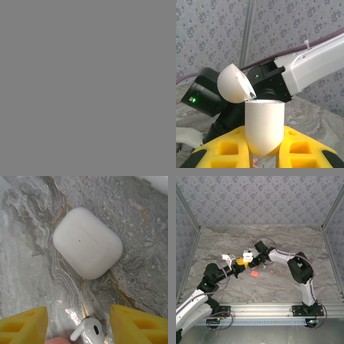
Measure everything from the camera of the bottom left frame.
From the camera's point of view, is pixel x=65, y=273 more than 19 cm away? (Y/N)
Answer:
N
Please tell me the depth of the white earbud at pixel x=89, y=332 as seen from the camera. Roughly is fine. Tell me briefly.
Answer:
About 11 cm from the camera.
How far into the scene is the shut white case at pixel x=87, y=243, counting from the camera? Roughly is fine. Tell me briefly.
Answer:
Roughly 11 cm from the viewpoint.
Which has more distance from the camera: pixel x=40, y=214 or pixel x=155, y=184? Answer in a sentence.
Answer:
Pixel x=40, y=214 is farther.
nearer the camera? pixel x=117, y=242 or pixel x=39, y=217
Answer in a sentence.
Answer:
The nearer one is pixel x=117, y=242.
From the camera, how far is pixel x=41, y=326? Roughly is fine. Tell me briefly.
Answer:
8 cm from the camera.
Estimate depth: pixel x=65, y=287. Roughly is fine. Answer in a sentence.
Answer:
Its depth is about 13 cm.
From the shut white case at pixel x=87, y=243, how far is pixel x=40, y=214? Roughly is fine. Answer in a sentence.
Answer:
It comes to 8 cm.
